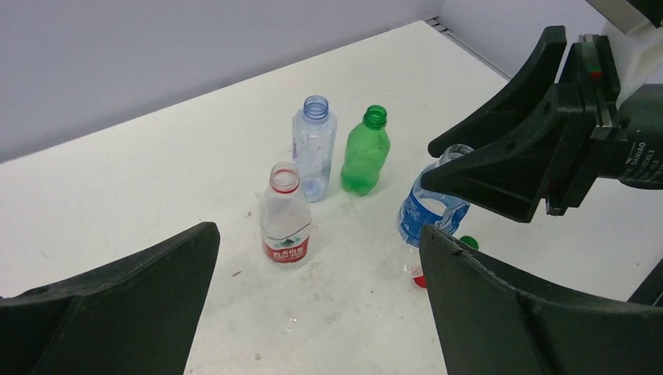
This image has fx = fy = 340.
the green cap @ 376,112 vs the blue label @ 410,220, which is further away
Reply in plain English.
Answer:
That would be the green cap.
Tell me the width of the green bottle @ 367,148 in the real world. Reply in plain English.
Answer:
Maybe 5.8 centimetres.
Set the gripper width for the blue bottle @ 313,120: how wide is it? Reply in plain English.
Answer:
About 5.2 centimetres across.
